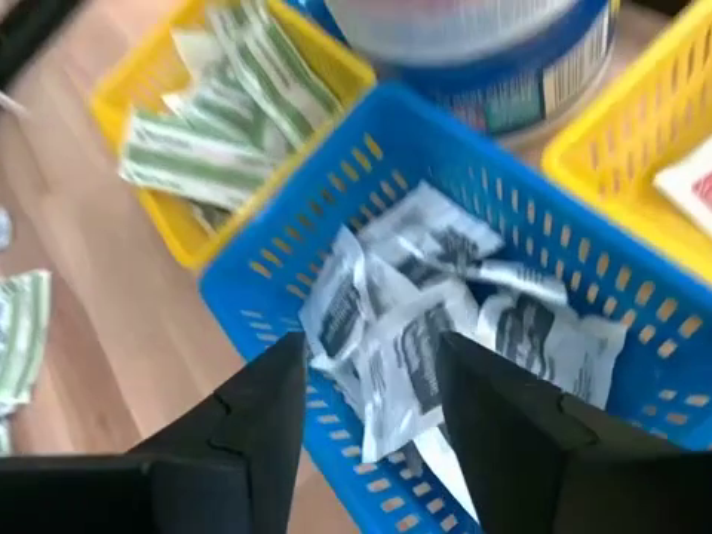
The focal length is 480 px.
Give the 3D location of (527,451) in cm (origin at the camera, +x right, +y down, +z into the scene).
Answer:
(2.4, 2.6, 6.7)

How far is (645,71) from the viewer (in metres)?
0.150

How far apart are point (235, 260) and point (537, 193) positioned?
4.61 inches

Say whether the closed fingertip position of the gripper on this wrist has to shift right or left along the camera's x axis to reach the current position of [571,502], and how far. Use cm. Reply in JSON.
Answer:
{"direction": "right", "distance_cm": 2.1}

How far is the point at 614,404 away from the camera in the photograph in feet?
0.556

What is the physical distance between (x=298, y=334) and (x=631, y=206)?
5.95 inches

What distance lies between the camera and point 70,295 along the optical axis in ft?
1.011

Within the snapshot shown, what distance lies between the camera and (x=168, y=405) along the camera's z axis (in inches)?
9.82

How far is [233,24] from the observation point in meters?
0.227

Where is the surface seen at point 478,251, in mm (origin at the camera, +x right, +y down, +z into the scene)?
(49, -6, 197)

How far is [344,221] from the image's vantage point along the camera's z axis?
0.708ft

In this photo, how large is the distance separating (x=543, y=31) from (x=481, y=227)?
0.248 ft

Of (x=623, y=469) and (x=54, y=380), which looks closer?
(x=623, y=469)

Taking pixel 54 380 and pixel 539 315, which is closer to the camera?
pixel 539 315

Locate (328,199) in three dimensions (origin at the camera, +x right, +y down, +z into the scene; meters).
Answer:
(-0.012, -0.029, 0.205)

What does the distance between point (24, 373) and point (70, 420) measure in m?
0.056

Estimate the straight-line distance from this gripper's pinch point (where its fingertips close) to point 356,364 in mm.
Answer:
74

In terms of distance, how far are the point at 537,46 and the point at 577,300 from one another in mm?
89

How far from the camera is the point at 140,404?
0.844 feet

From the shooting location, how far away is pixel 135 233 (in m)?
0.303

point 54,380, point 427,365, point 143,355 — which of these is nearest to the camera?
point 427,365

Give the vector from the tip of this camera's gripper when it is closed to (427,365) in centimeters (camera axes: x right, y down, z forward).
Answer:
(1.8, 1.3, 4.6)

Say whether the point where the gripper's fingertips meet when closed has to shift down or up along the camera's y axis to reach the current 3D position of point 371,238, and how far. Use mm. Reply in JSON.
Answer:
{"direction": "up", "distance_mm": 31}

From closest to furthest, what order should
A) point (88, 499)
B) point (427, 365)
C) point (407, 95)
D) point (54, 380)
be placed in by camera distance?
point (88, 499) < point (427, 365) < point (407, 95) < point (54, 380)

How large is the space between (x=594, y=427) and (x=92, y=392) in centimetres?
28.5

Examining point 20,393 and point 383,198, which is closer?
point 383,198

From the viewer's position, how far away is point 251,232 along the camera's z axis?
19.3 cm
